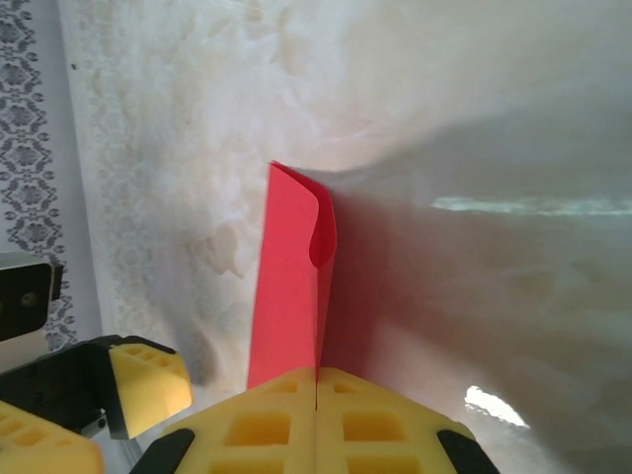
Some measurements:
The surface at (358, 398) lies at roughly 2.9 in from the camera.
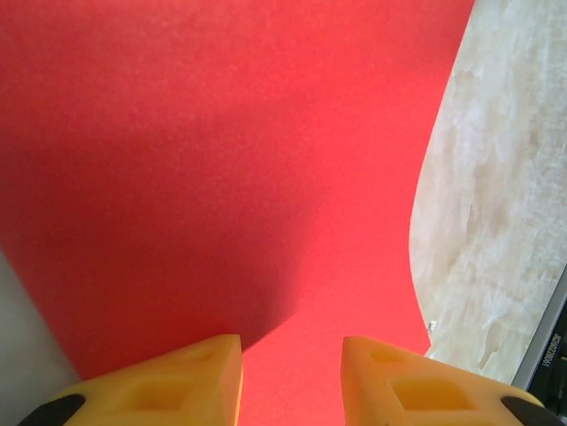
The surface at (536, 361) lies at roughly 13.4 in from the camera.
